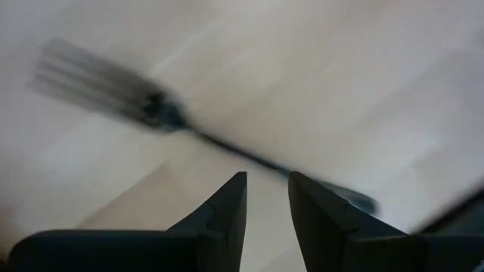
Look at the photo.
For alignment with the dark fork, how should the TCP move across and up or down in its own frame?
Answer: Move 10 cm left and 4 cm up to align with the dark fork.
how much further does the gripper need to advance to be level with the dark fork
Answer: 4 cm along the approach axis.
